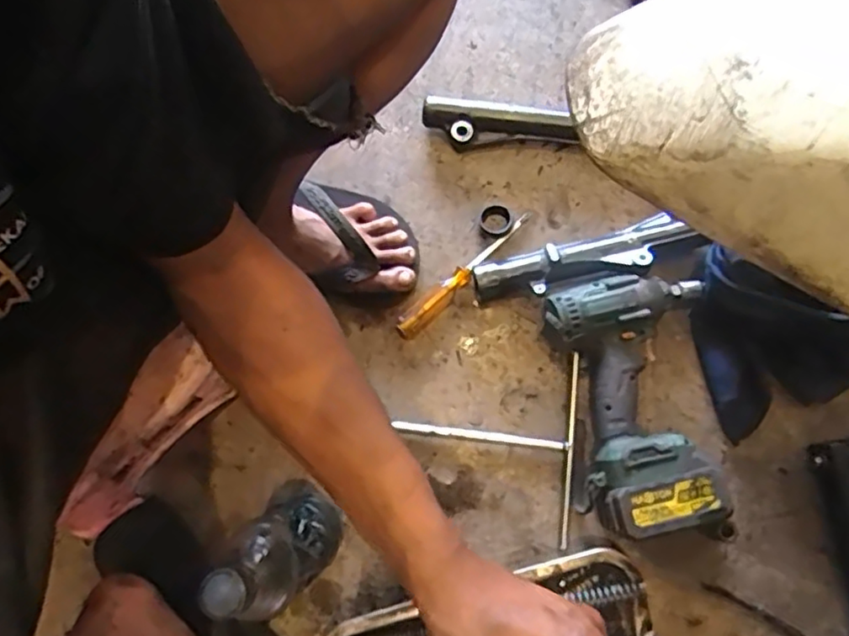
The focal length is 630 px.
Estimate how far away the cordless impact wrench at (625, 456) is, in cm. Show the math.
Edges: (613, 276), (652, 538)
True size across the line of sight ≈ 26.1 cm
Apparent size = √((652 − 613)² + (538 − 276)²) = 265 px
Distance from the camera = focal length × true size ÷ apparent size = 630 × 26.1 ÷ 265 = 62.0 cm
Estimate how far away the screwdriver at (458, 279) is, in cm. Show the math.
Edges: (400, 335), (528, 212)
True size across the line of sight ≈ 19.0 cm
Apparent size = √((528 − 400)² + (335 − 212)²) = 178 px
Distance from the camera = focal length × true size ÷ apparent size = 630 × 19.0 ÷ 178 = 67.2 cm
